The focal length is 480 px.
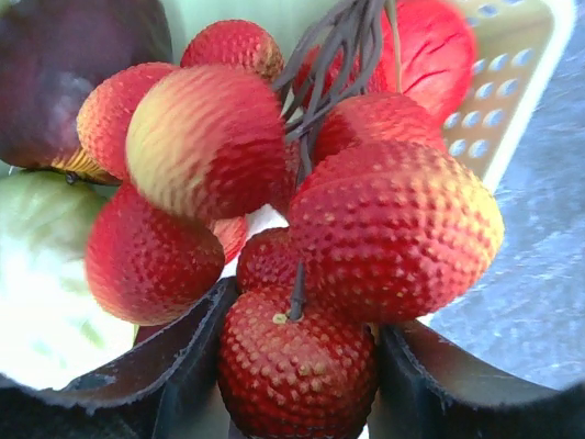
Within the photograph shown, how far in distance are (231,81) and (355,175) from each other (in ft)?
0.143

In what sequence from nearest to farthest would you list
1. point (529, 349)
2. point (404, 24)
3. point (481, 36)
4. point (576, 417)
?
point (576, 417)
point (404, 24)
point (481, 36)
point (529, 349)

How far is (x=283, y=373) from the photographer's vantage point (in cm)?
9.7

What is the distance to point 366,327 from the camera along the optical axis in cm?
10.6

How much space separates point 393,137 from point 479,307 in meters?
0.210

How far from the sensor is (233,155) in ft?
0.369

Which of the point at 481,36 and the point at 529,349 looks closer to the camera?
the point at 481,36

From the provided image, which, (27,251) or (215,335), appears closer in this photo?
(215,335)

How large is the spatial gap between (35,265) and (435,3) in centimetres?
19.4

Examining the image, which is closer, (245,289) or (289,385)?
(289,385)

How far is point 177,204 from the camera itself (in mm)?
117

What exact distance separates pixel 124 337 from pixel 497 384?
0.458ft

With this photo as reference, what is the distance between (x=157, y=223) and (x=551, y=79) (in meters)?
0.269

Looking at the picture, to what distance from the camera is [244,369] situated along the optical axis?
100 millimetres

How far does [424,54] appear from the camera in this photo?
203mm

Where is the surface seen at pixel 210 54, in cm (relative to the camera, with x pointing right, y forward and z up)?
(-2.7, 16.1, 5.5)

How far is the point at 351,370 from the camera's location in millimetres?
100

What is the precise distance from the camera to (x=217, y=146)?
111 millimetres

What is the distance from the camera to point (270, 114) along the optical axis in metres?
0.118

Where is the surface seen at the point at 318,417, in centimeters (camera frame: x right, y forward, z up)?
(0.6, 9.7, -4.1)

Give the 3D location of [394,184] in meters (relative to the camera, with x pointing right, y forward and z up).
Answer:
(0.020, 0.090, 0.007)

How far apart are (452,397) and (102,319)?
0.451 ft

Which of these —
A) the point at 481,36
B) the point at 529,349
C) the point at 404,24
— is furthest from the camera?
the point at 529,349
